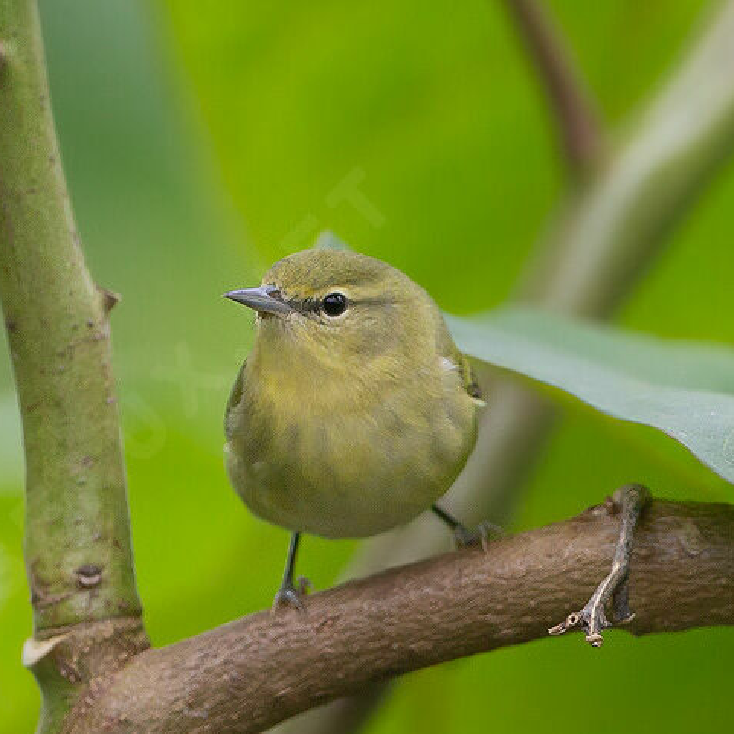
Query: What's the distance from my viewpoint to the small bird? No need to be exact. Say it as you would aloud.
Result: forty-five centimetres
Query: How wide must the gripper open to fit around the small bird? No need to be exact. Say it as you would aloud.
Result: four centimetres
